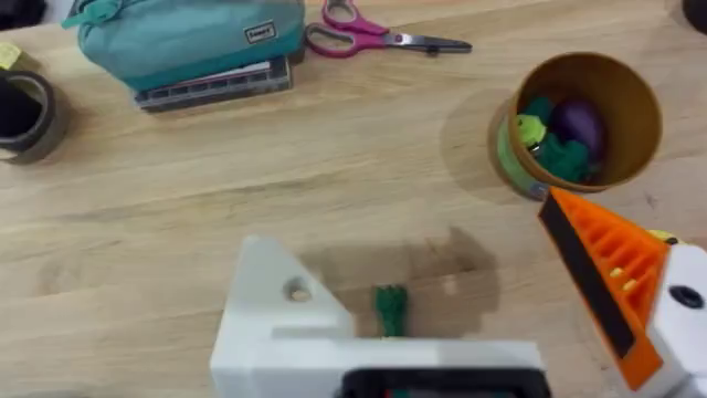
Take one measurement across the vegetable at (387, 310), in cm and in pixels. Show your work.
Physical size ~ 3.4 cm
Edges: (376, 310), (407, 310)
Size in the image = 407 - 376 = 31 px
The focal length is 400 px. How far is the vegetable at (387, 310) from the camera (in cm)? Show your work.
Depth = focal length * physical size / size in the image = 400 * 3.4 / 31 = 43.9 cm
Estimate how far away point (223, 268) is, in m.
0.477
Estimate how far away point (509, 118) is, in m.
0.415
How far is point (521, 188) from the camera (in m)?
0.463
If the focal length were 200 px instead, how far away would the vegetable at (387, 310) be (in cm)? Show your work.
Depth = focal length * physical size / size in the image = 200 * 3.4 / 31 = 21.9 cm
